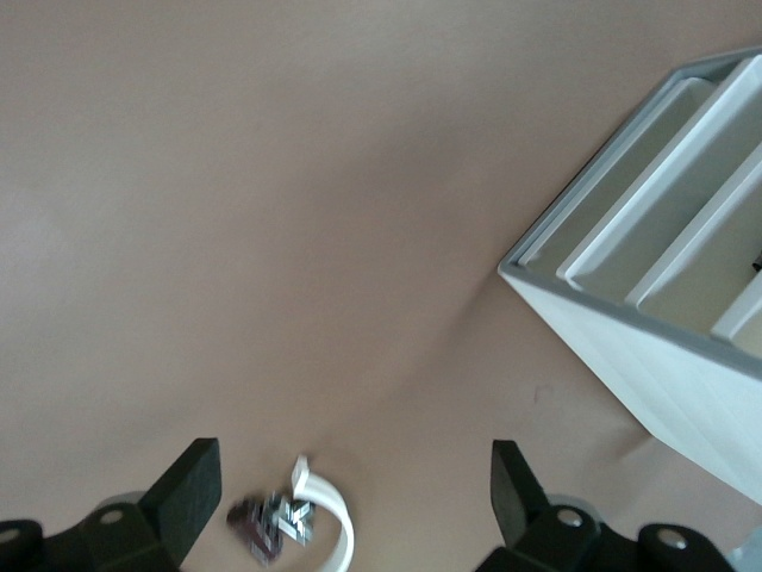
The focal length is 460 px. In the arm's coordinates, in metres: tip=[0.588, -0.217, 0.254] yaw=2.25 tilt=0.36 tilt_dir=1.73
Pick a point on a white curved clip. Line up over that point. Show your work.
White curved clip: at (311, 487)
Going straight down, the gripper lands at: (281, 291)
Gap right in the picture ≈ 0.012 m
Gap up in the picture ≈ -0.195 m
Picture right, in the arm's axes = (cos(yaw), sin(yaw)) = (cos(2.25), sin(2.25)) = (-0.628, 0.778)
Picture up, in the arm's axes = (-sin(yaw), cos(yaw)) = (-0.778, -0.628)
Move = gap right × picture right + gap up × picture up = 0.012 × (-0.628, 0.778) + (-0.195) × (-0.778, -0.628) = (0.144, 0.132) m
Target = tip + move = (0.588, -0.217) + (0.144, 0.132) = (0.732, -0.085) m
Length of the move = √(0.144² + 0.132²) = 0.195 m
Already lined up (within 0.02 m)? 0.195 ≥ 0.02, so no
